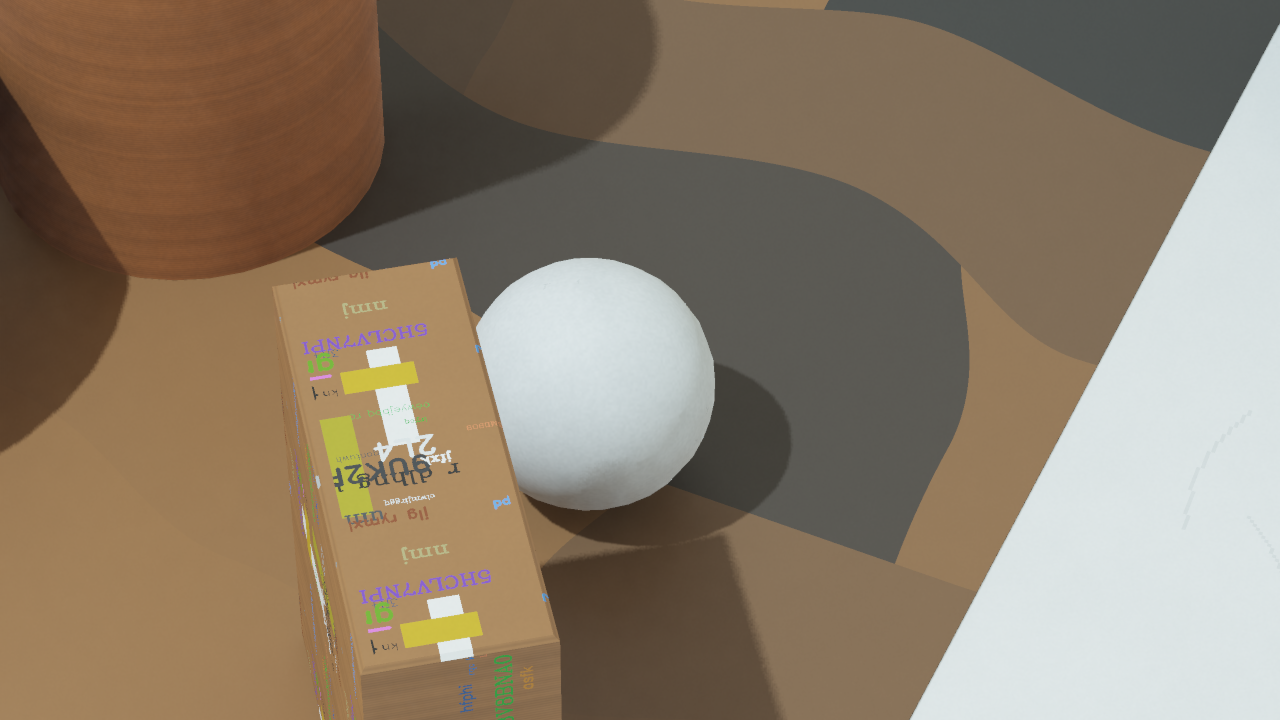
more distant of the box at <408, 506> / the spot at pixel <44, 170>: The spot at pixel <44, 170>
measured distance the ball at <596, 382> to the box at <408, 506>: 3.5 in
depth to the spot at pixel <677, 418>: 29.0 in
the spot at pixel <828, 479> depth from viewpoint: 30.2 in
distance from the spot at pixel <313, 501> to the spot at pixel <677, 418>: 3.6 in
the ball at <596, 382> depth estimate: 28.8 in
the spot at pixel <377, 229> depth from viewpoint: 31.8 in
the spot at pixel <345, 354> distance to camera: 26.4 in
